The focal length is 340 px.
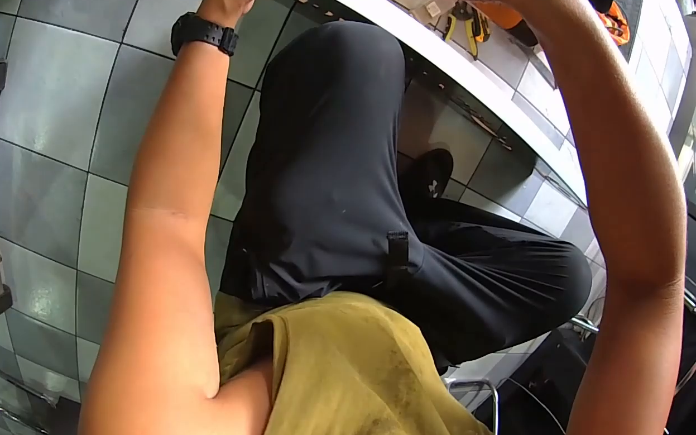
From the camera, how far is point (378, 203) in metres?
0.384

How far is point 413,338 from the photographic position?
38.5 centimetres

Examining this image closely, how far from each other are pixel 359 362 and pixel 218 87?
28.9 cm

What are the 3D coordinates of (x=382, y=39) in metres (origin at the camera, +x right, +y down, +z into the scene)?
(0.042, -0.190, 0.334)

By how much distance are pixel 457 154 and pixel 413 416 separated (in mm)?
734

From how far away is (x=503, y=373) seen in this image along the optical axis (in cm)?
169.9

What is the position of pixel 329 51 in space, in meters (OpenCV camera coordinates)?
(-0.015, -0.167, 0.316)

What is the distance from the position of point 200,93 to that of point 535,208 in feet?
3.616

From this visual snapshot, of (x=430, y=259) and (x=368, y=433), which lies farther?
(x=430, y=259)

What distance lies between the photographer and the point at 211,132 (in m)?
0.312

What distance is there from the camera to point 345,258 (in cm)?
39.7

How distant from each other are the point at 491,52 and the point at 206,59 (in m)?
0.708

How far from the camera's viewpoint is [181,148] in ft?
0.943

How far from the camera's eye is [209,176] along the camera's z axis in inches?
12.74

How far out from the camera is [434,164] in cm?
81.1

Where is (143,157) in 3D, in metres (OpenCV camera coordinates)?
(-0.192, -0.056, 0.280)

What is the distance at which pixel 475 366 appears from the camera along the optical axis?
5.154 feet

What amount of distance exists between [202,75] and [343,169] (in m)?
0.171

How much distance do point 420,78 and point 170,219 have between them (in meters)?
0.632
